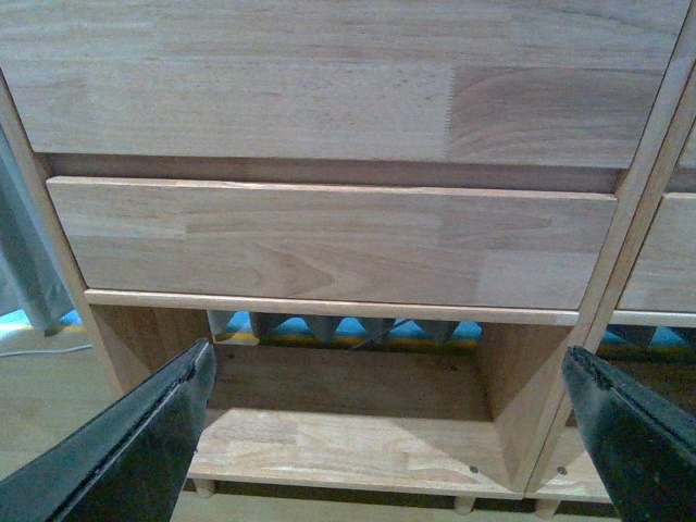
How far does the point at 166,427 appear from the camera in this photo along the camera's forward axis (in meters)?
0.080

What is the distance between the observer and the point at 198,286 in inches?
19.22

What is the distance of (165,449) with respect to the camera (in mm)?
80

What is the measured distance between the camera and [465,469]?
0.698 m

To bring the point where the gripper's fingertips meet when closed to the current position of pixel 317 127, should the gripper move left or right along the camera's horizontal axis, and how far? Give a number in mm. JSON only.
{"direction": "left", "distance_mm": 36}

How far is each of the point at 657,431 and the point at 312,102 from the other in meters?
0.345

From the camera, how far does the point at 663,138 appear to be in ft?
1.189

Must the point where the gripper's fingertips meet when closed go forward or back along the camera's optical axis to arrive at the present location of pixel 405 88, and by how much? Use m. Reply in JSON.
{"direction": "forward", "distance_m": 0.250}

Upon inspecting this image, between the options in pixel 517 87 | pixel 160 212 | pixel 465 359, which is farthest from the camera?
pixel 465 359

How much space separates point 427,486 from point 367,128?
56.1 centimetres

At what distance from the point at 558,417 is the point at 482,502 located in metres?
0.278

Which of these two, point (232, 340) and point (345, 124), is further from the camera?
point (232, 340)

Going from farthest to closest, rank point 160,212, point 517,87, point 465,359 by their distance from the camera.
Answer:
point 465,359
point 160,212
point 517,87

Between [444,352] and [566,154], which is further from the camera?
[444,352]

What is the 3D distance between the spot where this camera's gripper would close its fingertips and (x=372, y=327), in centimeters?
86.2

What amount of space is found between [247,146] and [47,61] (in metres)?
0.179

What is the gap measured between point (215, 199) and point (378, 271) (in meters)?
0.179

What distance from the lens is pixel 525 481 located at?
0.651m

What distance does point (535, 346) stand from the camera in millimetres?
590

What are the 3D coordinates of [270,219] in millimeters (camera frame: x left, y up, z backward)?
(77, 48, -431)

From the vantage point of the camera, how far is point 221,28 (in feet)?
1.110

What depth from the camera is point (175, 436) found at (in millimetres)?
83

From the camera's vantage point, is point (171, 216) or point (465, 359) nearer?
point (171, 216)

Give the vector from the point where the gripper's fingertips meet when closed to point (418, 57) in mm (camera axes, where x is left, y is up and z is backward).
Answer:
(-46, 185, -236)

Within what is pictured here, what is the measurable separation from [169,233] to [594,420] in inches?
17.26

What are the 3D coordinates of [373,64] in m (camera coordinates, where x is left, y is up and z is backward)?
(-0.020, 0.161, -0.344)

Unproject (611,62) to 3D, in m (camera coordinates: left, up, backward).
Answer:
(-0.203, 0.157, -0.330)
